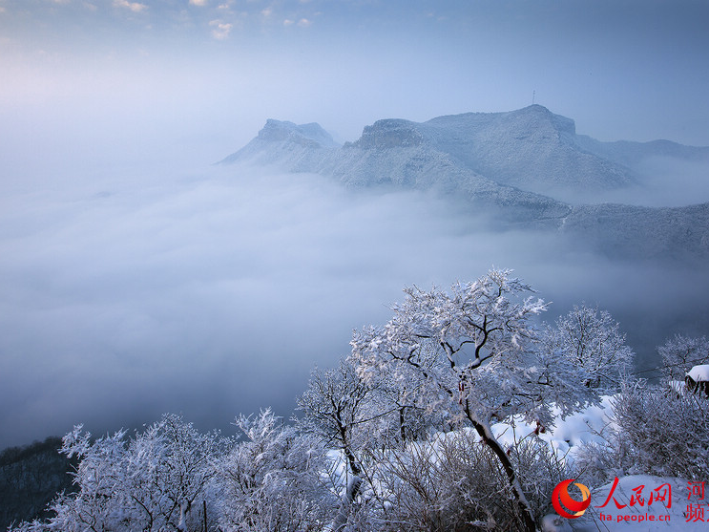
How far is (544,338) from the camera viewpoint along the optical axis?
9444 millimetres

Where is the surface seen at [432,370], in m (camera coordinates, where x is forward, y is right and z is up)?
(10.23, 2.42, -3.26)

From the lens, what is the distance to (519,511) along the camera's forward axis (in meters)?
7.63

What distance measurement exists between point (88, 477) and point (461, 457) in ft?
54.4

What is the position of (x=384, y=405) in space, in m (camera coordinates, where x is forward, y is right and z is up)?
(18.15, 1.63, -7.71)

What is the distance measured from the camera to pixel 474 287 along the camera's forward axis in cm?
988

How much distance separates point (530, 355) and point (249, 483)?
1549 centimetres

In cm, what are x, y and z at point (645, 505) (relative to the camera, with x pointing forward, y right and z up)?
(739, 652, -540)

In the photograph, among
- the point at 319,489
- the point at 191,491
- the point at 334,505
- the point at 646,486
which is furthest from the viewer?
the point at 191,491

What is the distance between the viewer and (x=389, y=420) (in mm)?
16943

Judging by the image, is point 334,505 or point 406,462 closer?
point 406,462

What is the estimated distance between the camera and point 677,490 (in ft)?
26.1

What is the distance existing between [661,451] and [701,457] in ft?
3.29

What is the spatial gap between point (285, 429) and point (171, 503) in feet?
22.4

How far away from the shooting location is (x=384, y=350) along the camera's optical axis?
9988mm

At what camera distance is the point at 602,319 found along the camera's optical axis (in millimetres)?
40926

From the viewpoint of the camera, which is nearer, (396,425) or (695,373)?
(695,373)

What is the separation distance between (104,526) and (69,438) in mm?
4457

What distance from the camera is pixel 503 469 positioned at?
30.4ft

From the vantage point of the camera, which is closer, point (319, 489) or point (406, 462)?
point (406, 462)

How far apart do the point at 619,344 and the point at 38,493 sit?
352 ft

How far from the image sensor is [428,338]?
1026 centimetres

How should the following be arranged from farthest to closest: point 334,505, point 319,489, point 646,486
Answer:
point 319,489, point 334,505, point 646,486
